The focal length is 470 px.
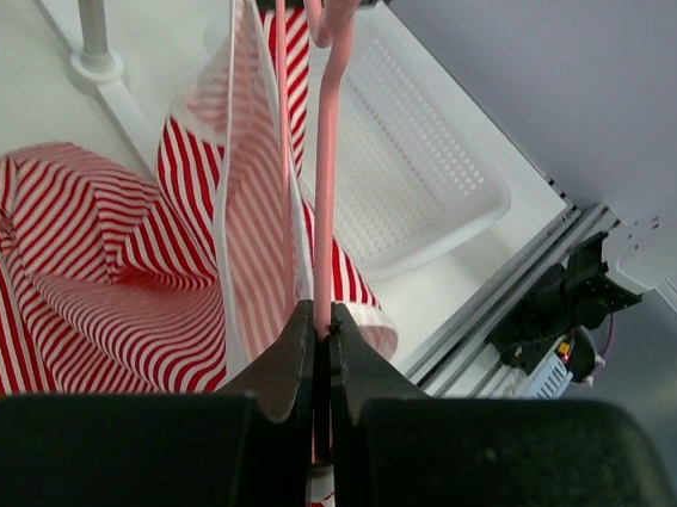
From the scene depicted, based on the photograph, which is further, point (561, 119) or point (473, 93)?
point (473, 93)

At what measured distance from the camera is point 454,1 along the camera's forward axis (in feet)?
2.747

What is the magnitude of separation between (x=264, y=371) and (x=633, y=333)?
30.43 inches

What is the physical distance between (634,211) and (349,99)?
528 millimetres

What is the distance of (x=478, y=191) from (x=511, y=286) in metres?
0.154

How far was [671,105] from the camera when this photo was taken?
0.687 meters

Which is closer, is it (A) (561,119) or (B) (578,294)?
(B) (578,294)

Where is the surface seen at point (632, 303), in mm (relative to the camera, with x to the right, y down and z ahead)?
(326, 56, 516)

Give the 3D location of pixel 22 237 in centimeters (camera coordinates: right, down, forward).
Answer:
(-28.0, -1.4, 40.4)

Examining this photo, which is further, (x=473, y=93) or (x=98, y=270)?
(x=473, y=93)

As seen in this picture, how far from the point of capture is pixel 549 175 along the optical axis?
32.98 inches

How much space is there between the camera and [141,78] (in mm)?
564

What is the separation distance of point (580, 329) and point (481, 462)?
2.311 ft

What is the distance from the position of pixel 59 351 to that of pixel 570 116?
0.815 meters

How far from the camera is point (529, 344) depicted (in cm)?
59.5

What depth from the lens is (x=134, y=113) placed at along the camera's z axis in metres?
0.517

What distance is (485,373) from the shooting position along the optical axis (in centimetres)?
56.8

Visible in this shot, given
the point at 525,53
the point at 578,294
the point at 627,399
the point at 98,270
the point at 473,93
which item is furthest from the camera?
the point at 473,93

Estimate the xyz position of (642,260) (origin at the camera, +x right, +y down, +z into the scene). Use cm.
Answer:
(31.1, 0.7, 47.6)

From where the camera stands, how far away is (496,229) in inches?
27.21

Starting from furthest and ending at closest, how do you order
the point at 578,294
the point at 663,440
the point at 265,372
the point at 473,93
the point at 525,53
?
the point at 473,93
the point at 525,53
the point at 578,294
the point at 265,372
the point at 663,440

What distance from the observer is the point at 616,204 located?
81.0 centimetres

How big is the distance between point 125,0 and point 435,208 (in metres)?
0.500
